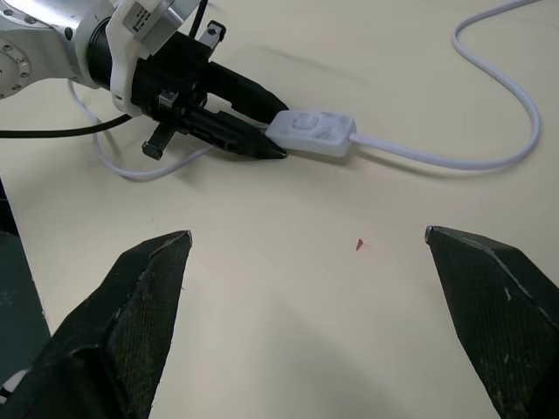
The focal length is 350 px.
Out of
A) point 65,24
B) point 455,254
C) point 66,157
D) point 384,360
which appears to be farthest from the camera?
point 66,157

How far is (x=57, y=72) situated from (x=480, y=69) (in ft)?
0.977

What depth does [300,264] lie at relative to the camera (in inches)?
7.40

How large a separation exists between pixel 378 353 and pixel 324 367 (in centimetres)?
2.4

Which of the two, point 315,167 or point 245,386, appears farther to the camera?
point 315,167

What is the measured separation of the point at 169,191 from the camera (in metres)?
0.247

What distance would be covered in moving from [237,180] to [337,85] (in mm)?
111

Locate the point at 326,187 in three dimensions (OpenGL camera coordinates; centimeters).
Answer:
(3.2, 1.4, -21.7)

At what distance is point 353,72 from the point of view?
0.273 metres

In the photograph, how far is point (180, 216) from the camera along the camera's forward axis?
232 mm

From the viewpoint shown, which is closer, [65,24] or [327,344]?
[327,344]

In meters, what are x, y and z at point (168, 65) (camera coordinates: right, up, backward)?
(-0.068, 0.091, -0.218)

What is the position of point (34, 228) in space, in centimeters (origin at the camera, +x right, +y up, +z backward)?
(-18.6, -1.5, -26.3)

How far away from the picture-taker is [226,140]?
9.08 inches

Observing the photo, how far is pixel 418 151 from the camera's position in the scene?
0.680 feet

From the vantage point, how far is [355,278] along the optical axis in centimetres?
17.5

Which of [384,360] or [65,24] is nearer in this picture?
[384,360]

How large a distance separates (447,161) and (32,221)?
301 mm

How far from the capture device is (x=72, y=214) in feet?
0.855

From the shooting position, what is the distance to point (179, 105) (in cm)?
22.1

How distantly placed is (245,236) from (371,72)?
166 mm

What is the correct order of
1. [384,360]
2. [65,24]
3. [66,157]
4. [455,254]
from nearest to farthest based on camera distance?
1. [455,254]
2. [384,360]
3. [65,24]
4. [66,157]
